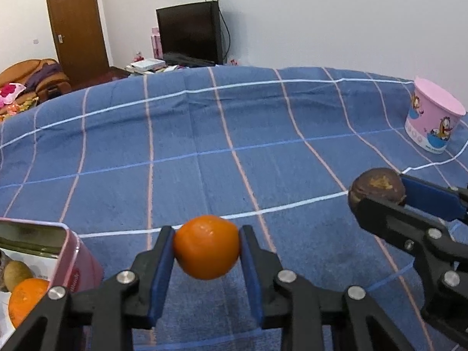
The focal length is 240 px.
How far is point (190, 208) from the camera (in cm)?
19.4
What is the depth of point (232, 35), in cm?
137.4
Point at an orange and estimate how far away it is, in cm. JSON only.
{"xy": [205, 245], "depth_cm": 10.3}
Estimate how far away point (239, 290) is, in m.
0.136
